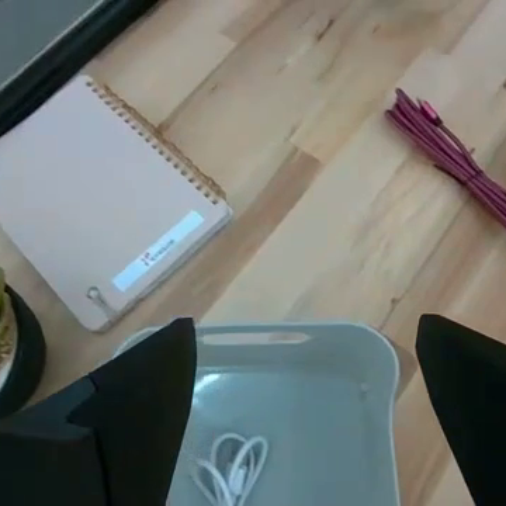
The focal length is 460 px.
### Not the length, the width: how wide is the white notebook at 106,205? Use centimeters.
13.4

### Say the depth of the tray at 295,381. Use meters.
0.292

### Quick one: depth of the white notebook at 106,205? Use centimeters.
33.9

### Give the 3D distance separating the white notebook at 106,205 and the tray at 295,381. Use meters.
0.188

